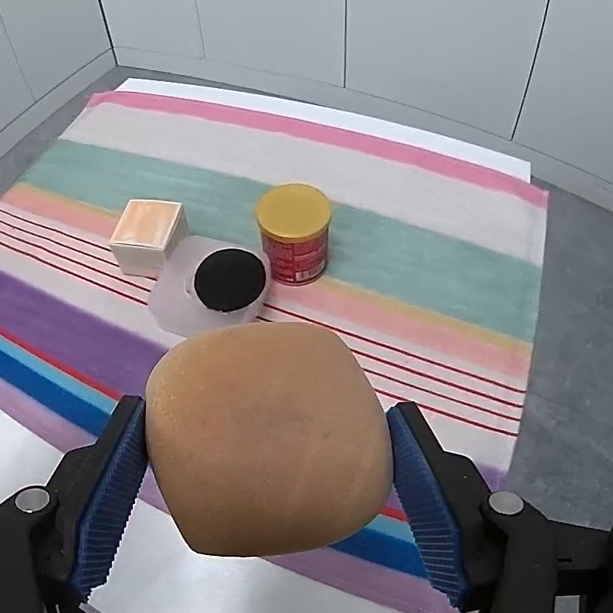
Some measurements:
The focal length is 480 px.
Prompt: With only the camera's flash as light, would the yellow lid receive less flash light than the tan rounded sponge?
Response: yes

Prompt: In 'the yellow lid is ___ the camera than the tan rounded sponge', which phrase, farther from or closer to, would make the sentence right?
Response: farther from

